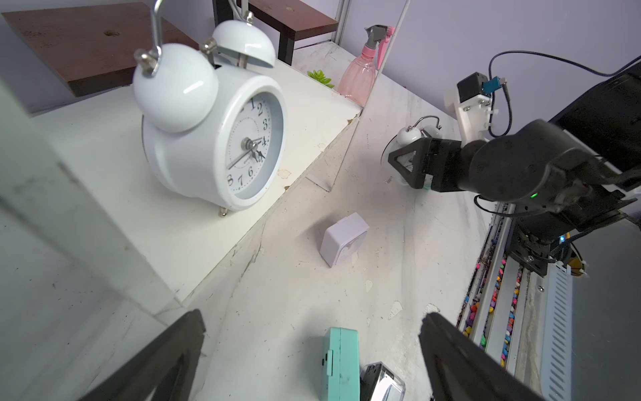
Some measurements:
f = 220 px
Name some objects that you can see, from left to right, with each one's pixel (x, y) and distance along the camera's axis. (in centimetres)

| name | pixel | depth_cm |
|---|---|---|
| brown wooden stool | [91, 49] | 24.6 |
| white shelf | [182, 239] | 15.1 |
| brown wooden stool | [294, 20] | 43.0 |
| teal box | [341, 374] | 21.5 |
| small white square clock | [342, 239] | 29.7 |
| pink spray bottle | [356, 83] | 55.2 |
| silver black object | [378, 383] | 21.9 |

